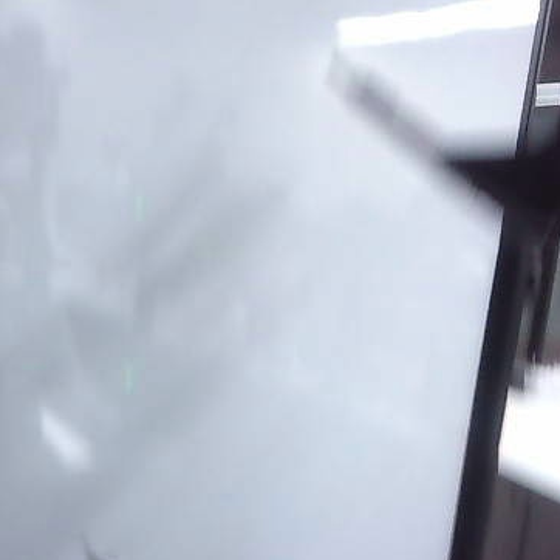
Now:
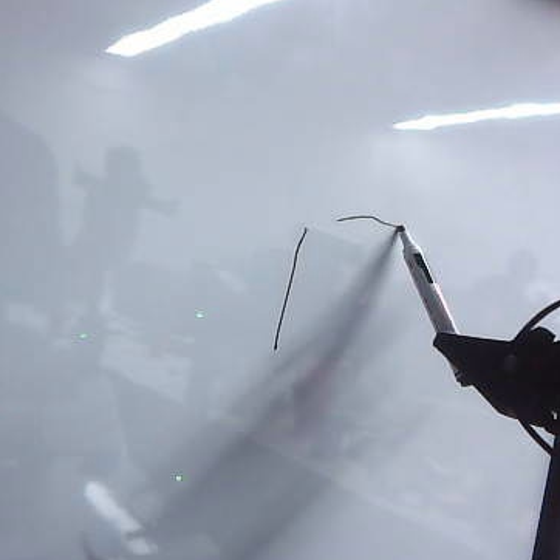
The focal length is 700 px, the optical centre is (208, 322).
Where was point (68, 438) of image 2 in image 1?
[12, 293]
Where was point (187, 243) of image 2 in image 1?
[123, 91]
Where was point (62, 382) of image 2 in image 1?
[2, 235]
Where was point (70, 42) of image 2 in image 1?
out of view
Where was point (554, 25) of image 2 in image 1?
out of view
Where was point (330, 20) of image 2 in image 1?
out of view
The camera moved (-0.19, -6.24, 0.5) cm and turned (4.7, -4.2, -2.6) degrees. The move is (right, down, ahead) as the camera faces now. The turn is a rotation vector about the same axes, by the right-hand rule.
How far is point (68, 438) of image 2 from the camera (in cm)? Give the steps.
Match in image 1: (12, 293)
Lens distortion: small
Corrected for the turn = (12, 293) rotated by (-4.7, 4.2, 2.6) degrees = (67, 343)
Parallax in y = 343 - 438 = -95 px
Pixels from centre = 343 - 322 = 21 px
Depth = (focal length * move down - pixels from centre * move ahead) / parallax = (700 * (-6.24) - 21 * 0.5) / (-95) = (-4368 - 10.5) / (-95) = -4378.5 / (-95) = 46.1 cm
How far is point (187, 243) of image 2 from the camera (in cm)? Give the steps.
Match in image 1: (123, 91)
Lens distortion: small
Corrected for the turn = (123, 91) rotated by (-4.7, 4.2, 2.6) degrees = (185, 152)
Parallax in y = 152 - 243 = -91 px
Pixels from centre = 152 - 322 = -170 px
Depth = (focal length * move down - pixels from centre * move ahead) / parallax = (700 * (-6.24) - (-170) * 0.5) / (-91) = (-4368 - (-85)) / (-91) = -4283 / (-91) = 47.1 cm
